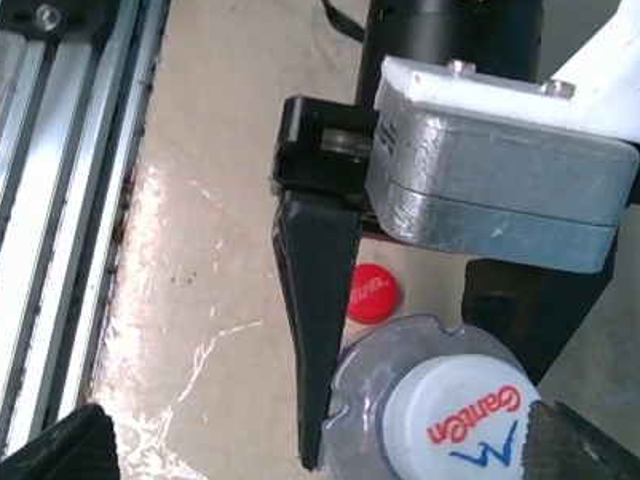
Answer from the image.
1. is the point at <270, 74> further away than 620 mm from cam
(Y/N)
N.
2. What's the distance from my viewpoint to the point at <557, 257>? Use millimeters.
The depth is 109 mm.
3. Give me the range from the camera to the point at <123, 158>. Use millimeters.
356 mm.
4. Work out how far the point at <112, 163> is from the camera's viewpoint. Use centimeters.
The depth is 35.6 cm.
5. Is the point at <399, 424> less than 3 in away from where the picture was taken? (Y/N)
N.
